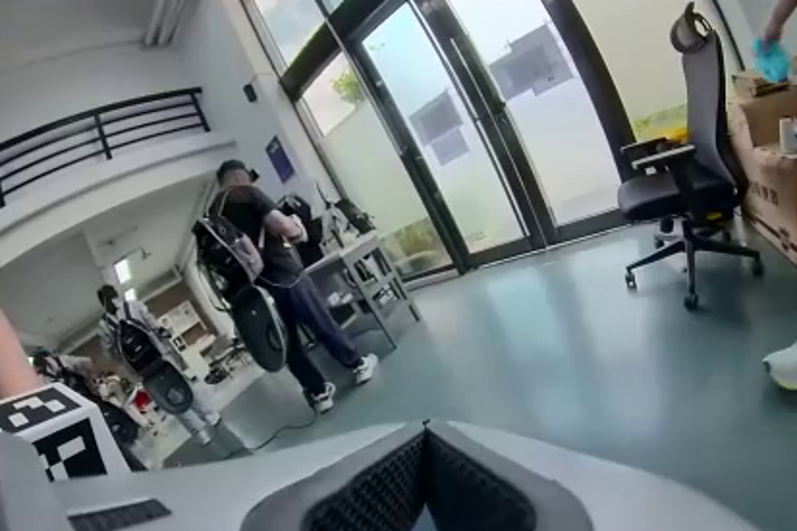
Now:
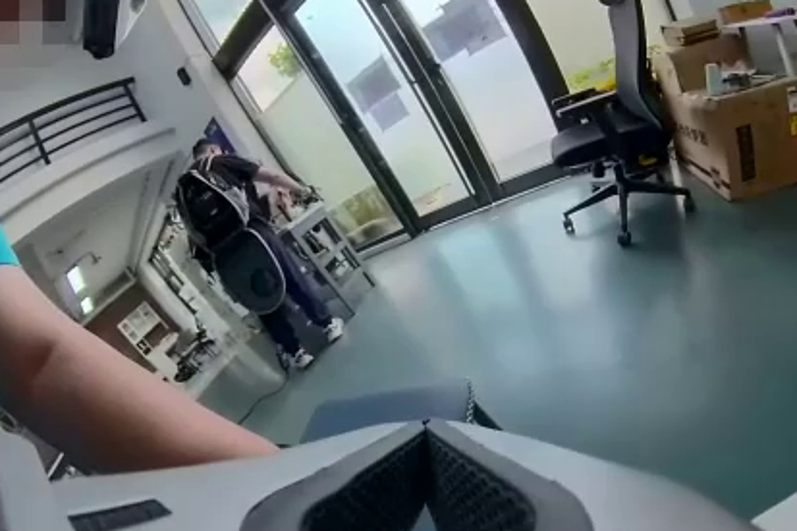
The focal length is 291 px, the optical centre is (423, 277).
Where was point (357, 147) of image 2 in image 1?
[415, 179]
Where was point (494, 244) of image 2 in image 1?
[545, 289]
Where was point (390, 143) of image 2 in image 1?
[448, 178]
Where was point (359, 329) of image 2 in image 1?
[400, 364]
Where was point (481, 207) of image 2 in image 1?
[535, 250]
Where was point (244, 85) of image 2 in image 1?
[308, 108]
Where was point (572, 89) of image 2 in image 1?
[638, 137]
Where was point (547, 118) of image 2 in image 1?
[609, 164]
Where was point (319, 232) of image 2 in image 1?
[368, 260]
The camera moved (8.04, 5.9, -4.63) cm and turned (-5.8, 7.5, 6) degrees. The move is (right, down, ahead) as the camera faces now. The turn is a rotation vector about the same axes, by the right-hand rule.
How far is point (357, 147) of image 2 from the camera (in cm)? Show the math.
In image 1: (415, 179)
Lens distortion: too large to triangulate
Depth by eye ≈ 249.3 cm
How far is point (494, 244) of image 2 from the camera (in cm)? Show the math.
In image 1: (545, 289)
Lens distortion: small
With the camera's turn undone = (545, 289) rotated by (5.8, -7.5, -6) degrees = (502, 249)
Parallax in x = 502 - 494 = 8 px, too small to triangulate
Depth by eye ≈ 187.1 cm
